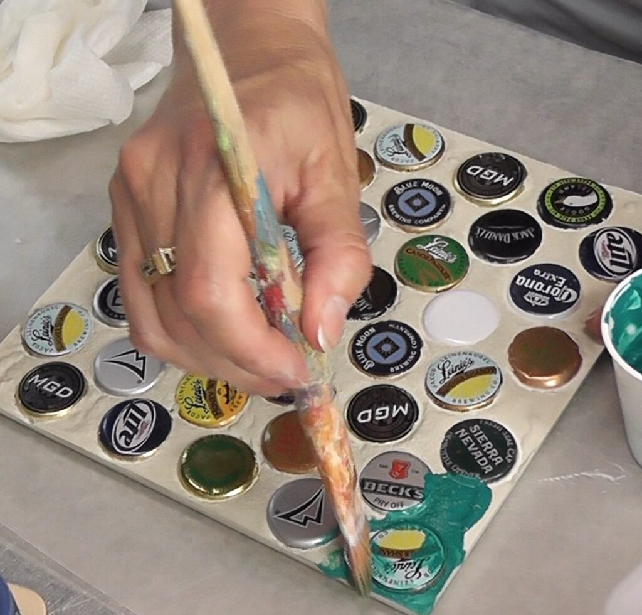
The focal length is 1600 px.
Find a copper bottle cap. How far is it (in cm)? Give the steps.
Position in the image: (544, 357)
Edges: (508, 351), (581, 364)
Size in the image = √((581 - 508)² + (364 - 351)²) = 74 px
Physical size ≈ 3.0 cm
Depth = focal length × physical size / size in the image = 1600 × 3.0 / 74 = 64.9 cm
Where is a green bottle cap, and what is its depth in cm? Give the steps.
Position in the image: (218, 467)
Edges: (180, 468), (258, 465)
Size in the image = √((258 - 180)² + (468 - 465)²) = 78 px
Physical size ≈ 3.2 cm
Depth = focal length × physical size / size in the image = 1600 × 3.2 / 78 = 65.6 cm
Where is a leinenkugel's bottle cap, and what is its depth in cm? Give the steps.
Position in the image: (209, 401)
Edges: (176, 395), (244, 407)
Size in the image = √((244 - 176)² + (407 - 395)²) = 69 px
Physical size ≈ 2.9 cm
Depth = focal length × physical size / size in the image = 1600 × 2.9 / 69 = 67.2 cm
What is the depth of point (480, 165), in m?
0.726
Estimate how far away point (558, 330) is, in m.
0.662
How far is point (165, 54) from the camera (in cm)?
82.2
